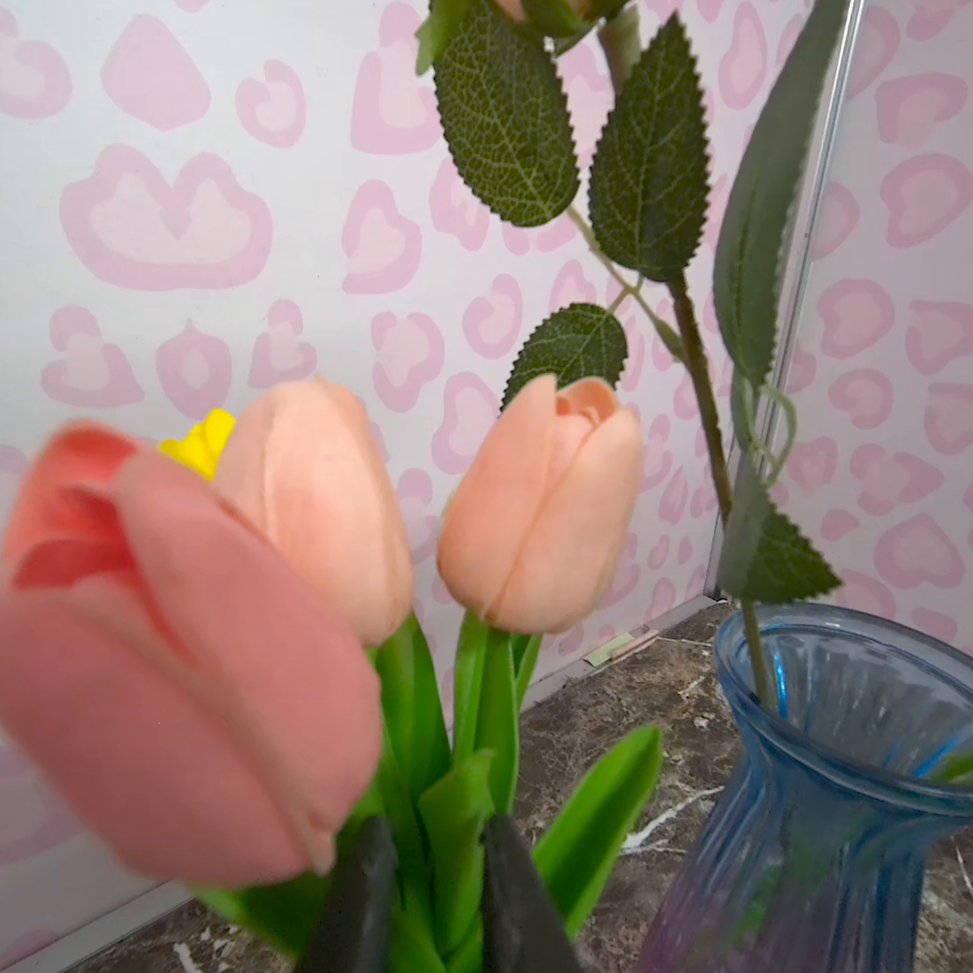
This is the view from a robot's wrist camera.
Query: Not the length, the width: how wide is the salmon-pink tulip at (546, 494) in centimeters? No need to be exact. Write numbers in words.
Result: three centimetres
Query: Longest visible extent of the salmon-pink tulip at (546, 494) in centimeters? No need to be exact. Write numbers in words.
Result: four centimetres
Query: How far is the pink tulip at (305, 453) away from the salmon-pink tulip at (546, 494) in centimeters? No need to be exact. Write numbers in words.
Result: four centimetres
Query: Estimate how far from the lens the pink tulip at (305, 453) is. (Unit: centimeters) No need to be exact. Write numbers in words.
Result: eight centimetres
